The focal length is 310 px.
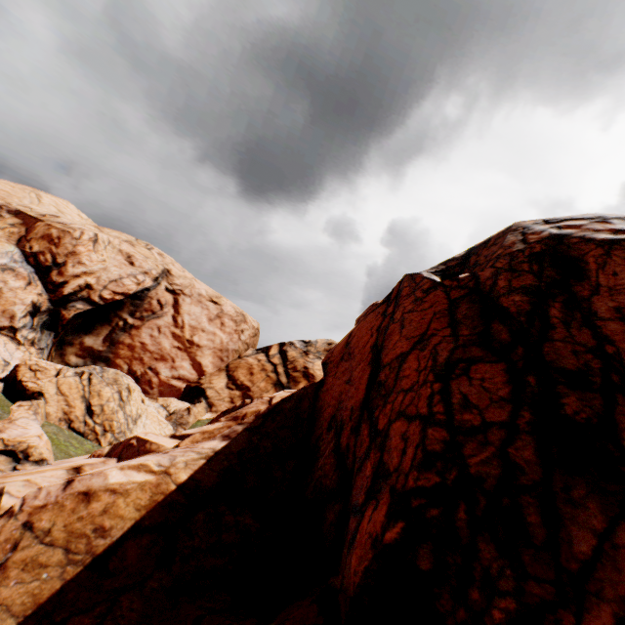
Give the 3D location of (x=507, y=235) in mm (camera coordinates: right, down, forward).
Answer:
(6731, -2649, 10797)

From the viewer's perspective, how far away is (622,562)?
15.1ft

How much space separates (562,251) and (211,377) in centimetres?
3653

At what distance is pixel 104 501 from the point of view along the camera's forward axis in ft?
30.0

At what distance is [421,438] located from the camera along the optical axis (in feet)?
21.5

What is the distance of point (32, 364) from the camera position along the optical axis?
898 inches

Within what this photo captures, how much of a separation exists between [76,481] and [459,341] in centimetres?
1206

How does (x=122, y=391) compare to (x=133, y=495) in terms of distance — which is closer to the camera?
(x=133, y=495)

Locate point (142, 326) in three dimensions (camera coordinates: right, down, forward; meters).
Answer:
(-19.84, 1.65, 36.38)

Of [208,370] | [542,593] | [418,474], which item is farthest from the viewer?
[208,370]

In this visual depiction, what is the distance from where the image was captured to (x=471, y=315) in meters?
8.80

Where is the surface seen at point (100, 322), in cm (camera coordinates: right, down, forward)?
(-2330, 112, 3428)

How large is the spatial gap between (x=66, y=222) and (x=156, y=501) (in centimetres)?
3644

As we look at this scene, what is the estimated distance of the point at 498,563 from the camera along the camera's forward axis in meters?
4.98

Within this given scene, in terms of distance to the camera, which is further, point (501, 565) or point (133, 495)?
point (133, 495)

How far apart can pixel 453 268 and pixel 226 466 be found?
1168cm

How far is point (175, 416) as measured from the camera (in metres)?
30.0

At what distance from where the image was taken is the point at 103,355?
33938 millimetres

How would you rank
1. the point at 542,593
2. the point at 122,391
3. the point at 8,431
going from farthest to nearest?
the point at 122,391 → the point at 8,431 → the point at 542,593

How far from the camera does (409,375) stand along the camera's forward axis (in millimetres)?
8562

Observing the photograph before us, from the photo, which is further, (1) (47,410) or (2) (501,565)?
(1) (47,410)

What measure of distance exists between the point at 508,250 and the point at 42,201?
50061 millimetres

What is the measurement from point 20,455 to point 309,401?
14928 millimetres
